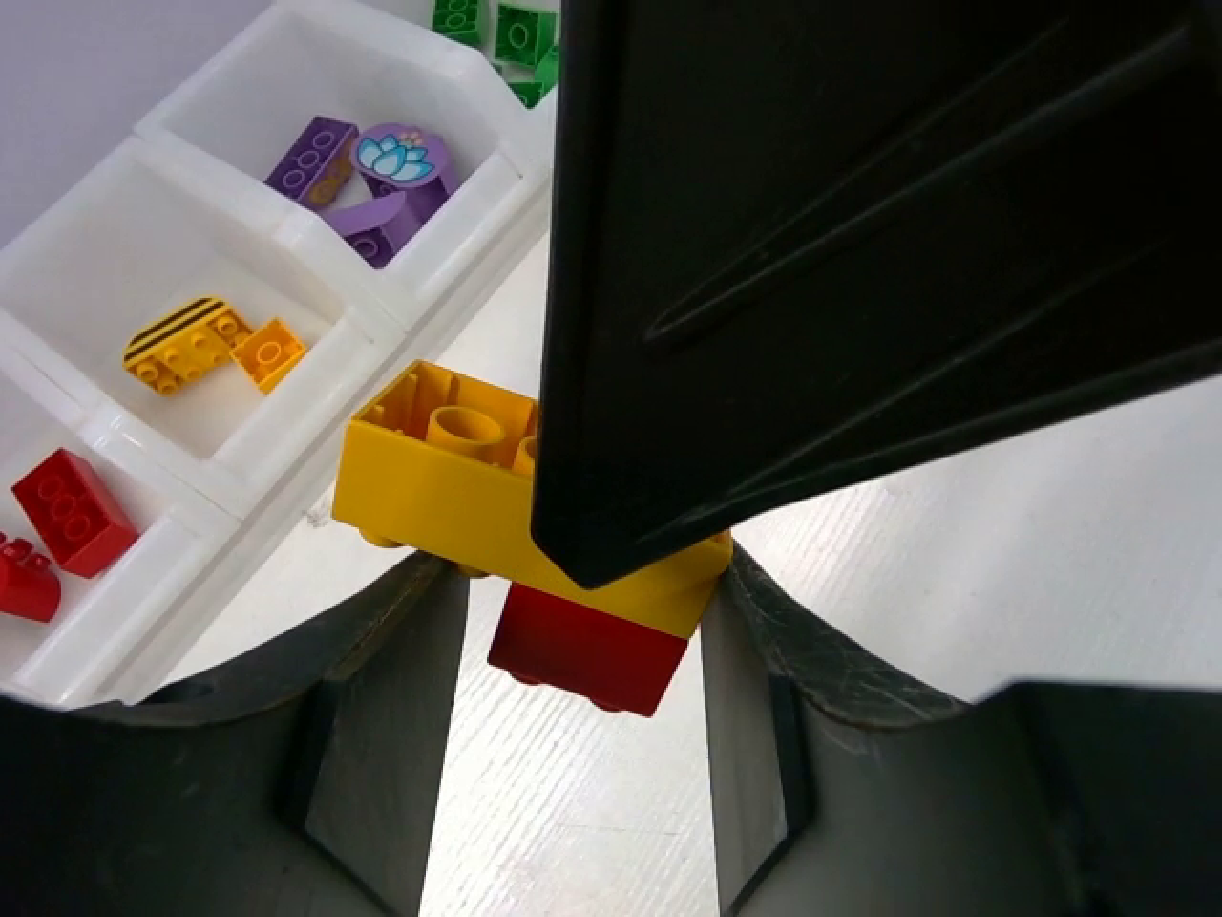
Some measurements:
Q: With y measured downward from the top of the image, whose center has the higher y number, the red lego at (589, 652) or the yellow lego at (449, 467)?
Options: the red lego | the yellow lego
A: the red lego
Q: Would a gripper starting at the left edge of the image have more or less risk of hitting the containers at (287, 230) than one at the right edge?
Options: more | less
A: more
